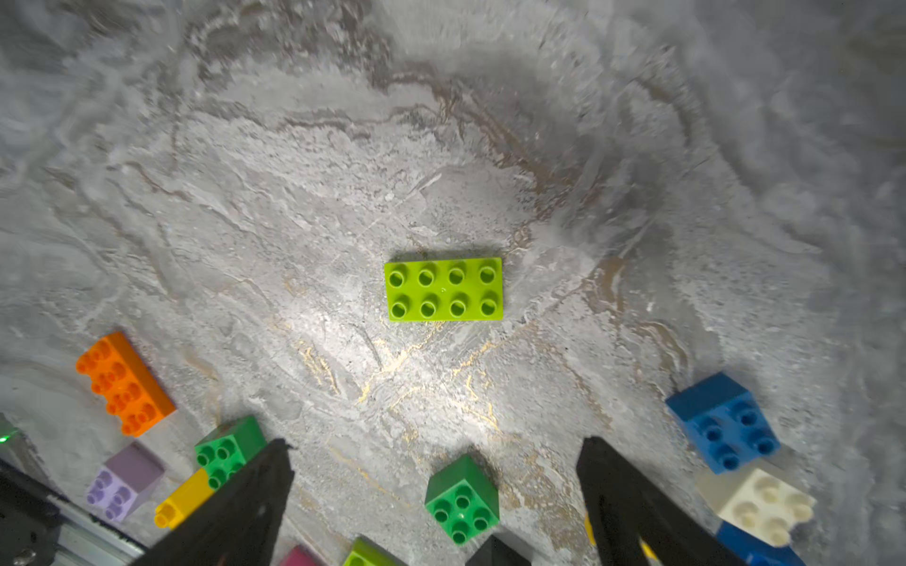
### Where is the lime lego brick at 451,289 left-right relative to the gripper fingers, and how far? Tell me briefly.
0.005 m right, more or less.

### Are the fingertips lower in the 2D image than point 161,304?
Yes.

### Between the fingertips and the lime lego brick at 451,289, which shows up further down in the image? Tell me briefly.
In the image, the fingertips appear further down.

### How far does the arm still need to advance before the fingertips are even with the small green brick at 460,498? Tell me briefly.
The small green brick at 460,498: 0.048 m.

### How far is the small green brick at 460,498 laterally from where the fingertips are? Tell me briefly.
From here, 0.011 m right.

